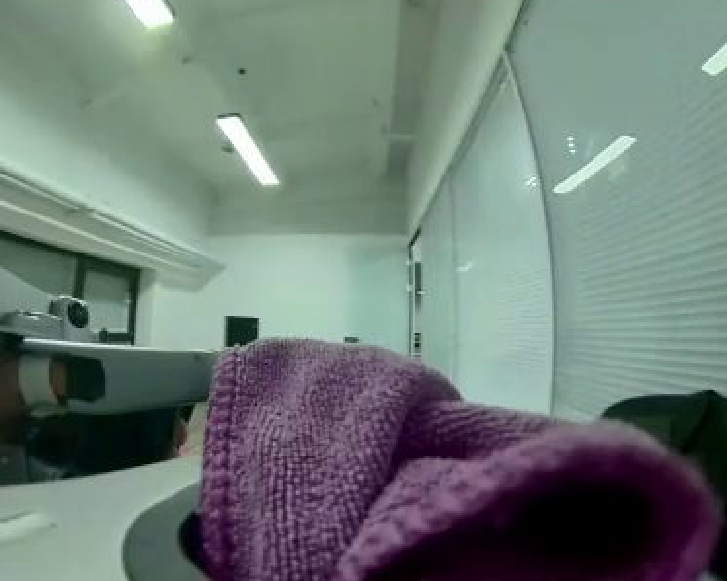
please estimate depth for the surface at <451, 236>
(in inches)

85.6 inches.

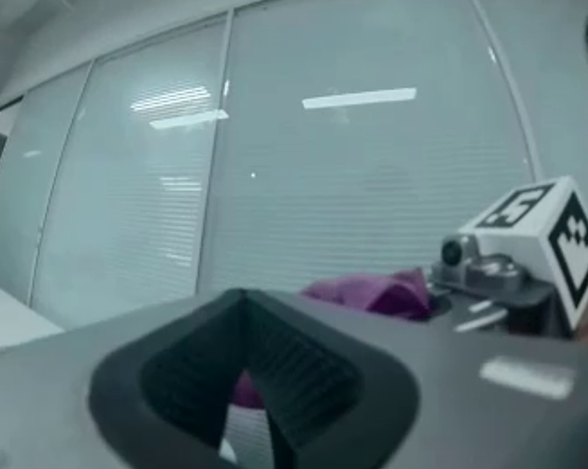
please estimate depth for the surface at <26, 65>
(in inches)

61.7 inches.

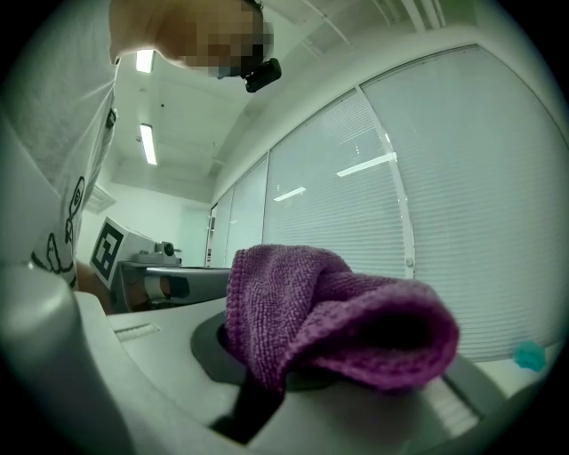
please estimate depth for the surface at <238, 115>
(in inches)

76.7 inches.

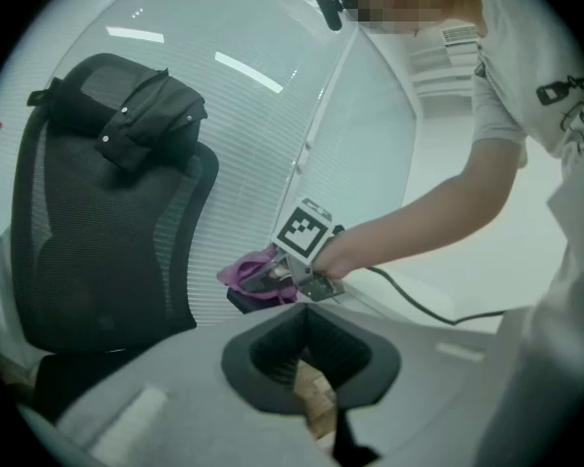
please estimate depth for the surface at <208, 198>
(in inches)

17.3 inches.

